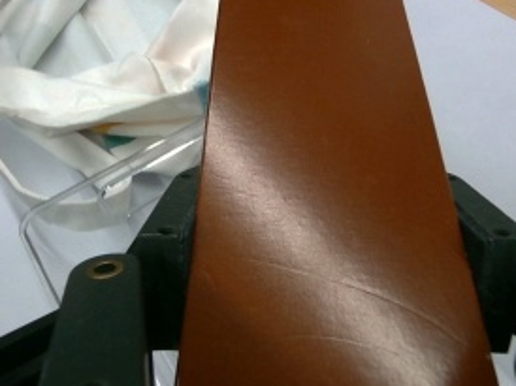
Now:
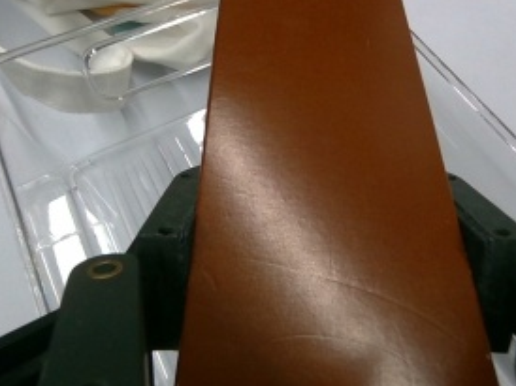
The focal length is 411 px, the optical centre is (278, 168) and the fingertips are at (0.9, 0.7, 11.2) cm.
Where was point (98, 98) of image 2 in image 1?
[109, 217]
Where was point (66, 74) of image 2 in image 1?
[83, 203]
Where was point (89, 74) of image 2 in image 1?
[102, 199]
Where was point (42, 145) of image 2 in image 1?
[61, 259]
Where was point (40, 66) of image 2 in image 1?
[62, 201]
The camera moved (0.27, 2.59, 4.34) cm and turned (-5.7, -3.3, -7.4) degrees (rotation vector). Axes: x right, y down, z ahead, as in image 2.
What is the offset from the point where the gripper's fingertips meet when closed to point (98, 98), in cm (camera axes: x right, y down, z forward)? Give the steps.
Match in image 1: (109, 217)
Lens distortion: small
Corrected for the turn = (109, 217) rotated by (5.7, 3.3, 7.4) degrees = (135, 155)
Shift in y = 155 - 98 = 57 px
Pixels from centre = 155 - 168 = -13 px
Depth = (focal length × move down - pixels from centre × move ahead) / shift = (411 × 2.59 - (-13) × 4.34) / 57 = (1064.49 - (-56.42)) / 57 = 1120.91 / 57 = 19.7 cm
Right of the camera = (x - centre x) × depth / focal length = (98 - 278) × 19.7 / 411 = -8.6 cm
Down from the camera = (y - centre y) × depth / focal length = (98 - 168) × 19.7 / 411 = -3.4 cm
From the fingertips = (right, down, depth) - fingertips = (-8.6, -3.4, 19.7) - (0.9, 0.7, 11.2) = (-9.5, -4.1, 8.5) cm
If I closed now, would that point be between the fingertips? no
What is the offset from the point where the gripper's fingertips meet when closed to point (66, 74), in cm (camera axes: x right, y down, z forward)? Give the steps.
Match in image 1: (83, 203)
Lens distortion: small
Corrected for the turn = (83, 203) rotated by (5.7, 3.3, 7.4) degrees = (111, 139)
Shift in y = 139 - 74 = 65 px
Pixels from centre = 139 - 168 = -29 px
Depth = (focal length × move down - pixels from centre × move ahead) / shift = (411 × 2.59 - (-29) × 4.34) / 65 = (1064.49 - (-125.86)) / 65 = 1190.35 / 65 = 18.3 cm
Right of the camera = (x - centre x) × depth / focal length = (66 - 278) × 18.3 / 411 = -9.4 cm
Down from the camera = (y - centre y) × depth / focal length = (74 - 168) × 18.3 / 411 = -4.2 cm
From the fingertips = (right, down, depth) - fingertips = (-9.4, -4.2, 18.3) - (0.9, 0.7, 11.2) = (-10.3, -4.9, 7.1) cm
If I closed now, would that point be between the fingertips? no
